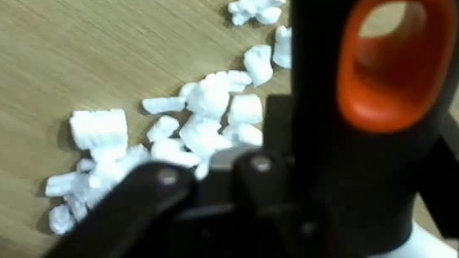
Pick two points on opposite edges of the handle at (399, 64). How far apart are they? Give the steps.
Physical span ≈ 3.6 cm
Endpoints: (293, 28), (457, 85)
Apparent span = sqrt((457 - 293)^2 + (85 - 28)^2) = 174 px
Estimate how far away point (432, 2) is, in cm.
10.6
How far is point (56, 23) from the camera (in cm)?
33.9
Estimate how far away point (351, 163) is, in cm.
13.4
